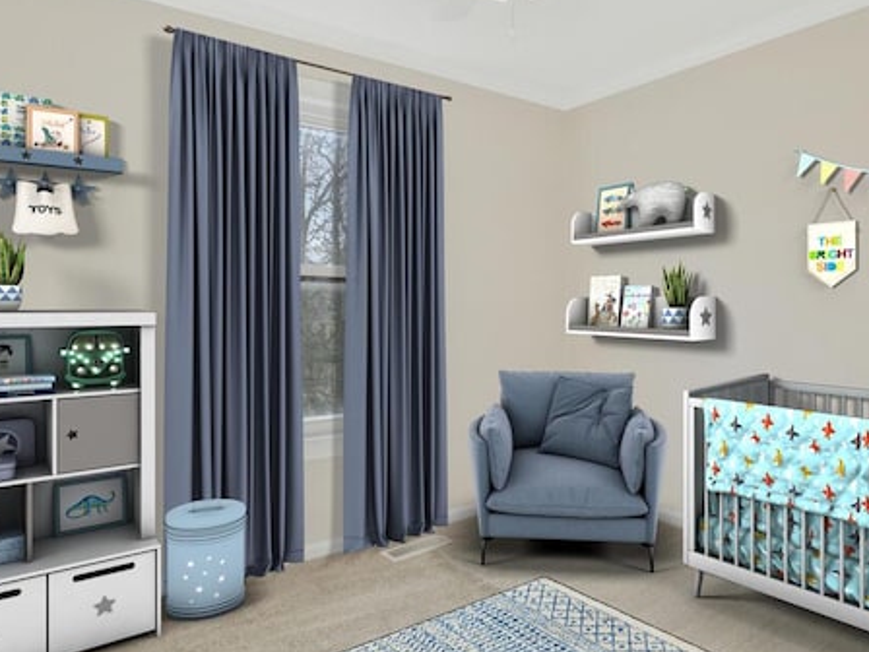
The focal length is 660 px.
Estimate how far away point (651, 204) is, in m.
3.477
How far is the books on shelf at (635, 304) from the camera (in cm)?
369.1
